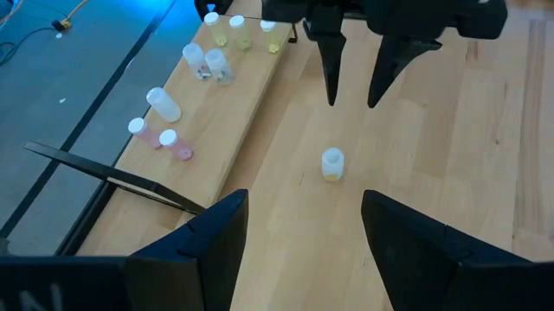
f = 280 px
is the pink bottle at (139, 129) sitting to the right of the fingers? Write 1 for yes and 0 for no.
0
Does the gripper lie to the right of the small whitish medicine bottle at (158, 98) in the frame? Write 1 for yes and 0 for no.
1
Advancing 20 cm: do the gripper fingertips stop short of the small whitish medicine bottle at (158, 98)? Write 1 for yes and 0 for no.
1
